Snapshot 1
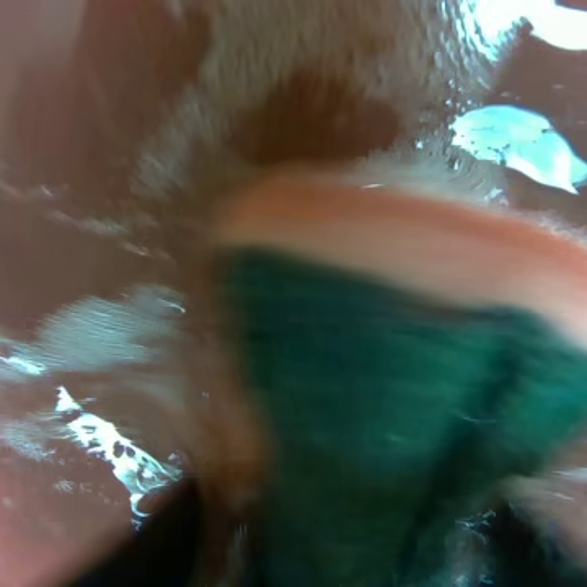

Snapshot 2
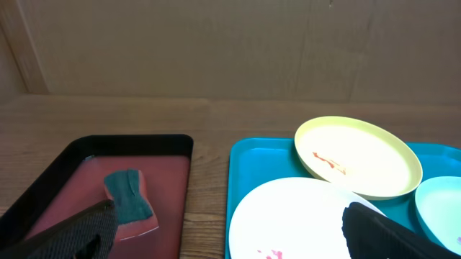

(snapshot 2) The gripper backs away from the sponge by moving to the right.
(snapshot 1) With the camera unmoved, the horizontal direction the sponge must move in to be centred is left.
